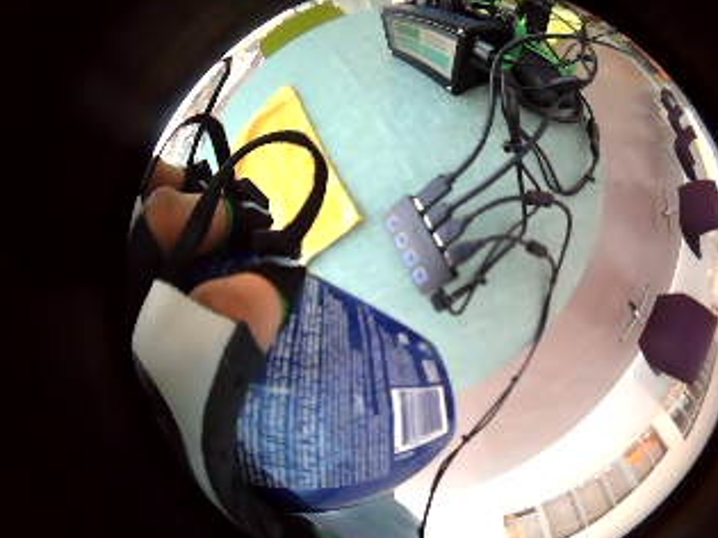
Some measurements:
What distance separates point x=397, y=213 from point x=420, y=226 in cm?

2.6 cm.

What distance separates point x=420, y=213 from point x=441, y=183 in cm?

3.1 cm.

How far off is point x=420, y=213 from whoever took this picture in cm?

14.0 cm.

Give me the range from the camera to point x=420, y=226. [cm]

14.0 cm.

